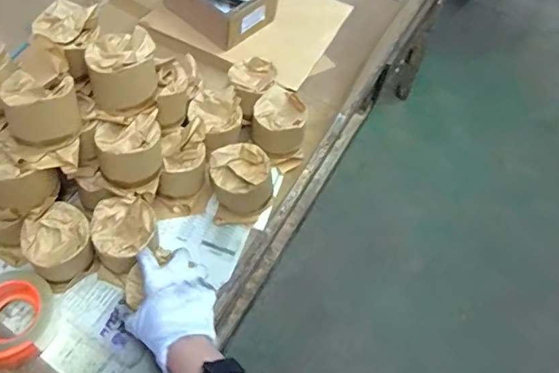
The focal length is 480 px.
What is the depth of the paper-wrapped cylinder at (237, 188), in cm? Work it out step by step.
Edge pixels: (241, 142), (241, 224)
Actual span ≈ 13.4 cm
Span in the image = 224 − 142 = 82 px
Depth = focal length × actual span / span in the image = 480 × 13.4 / 82 = 78.4 cm
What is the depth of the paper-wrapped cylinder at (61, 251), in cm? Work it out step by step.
Edge pixels: (61, 201), (61, 290)
Actual span ≈ 13.1 cm
Span in the image = 290 − 201 = 89 px
Depth = focal length × actual span / span in the image = 480 × 13.1 / 89 = 70.7 cm
